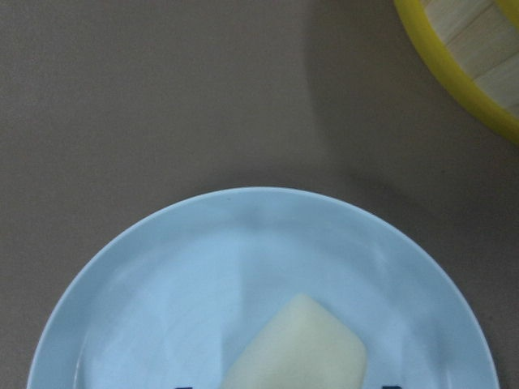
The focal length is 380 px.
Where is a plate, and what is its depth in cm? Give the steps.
Position in the image: (163, 309)
Endpoints: (68, 288), (456, 288)
Span in pixels = 456 - 68 = 388 px
Physical span ~ 14.9 cm
Depth = focal length * physical span / span in pixels = 380 * 14.9 / 388 = 14.6 cm
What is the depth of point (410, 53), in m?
0.171
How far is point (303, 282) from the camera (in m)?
0.160
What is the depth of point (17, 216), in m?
0.166
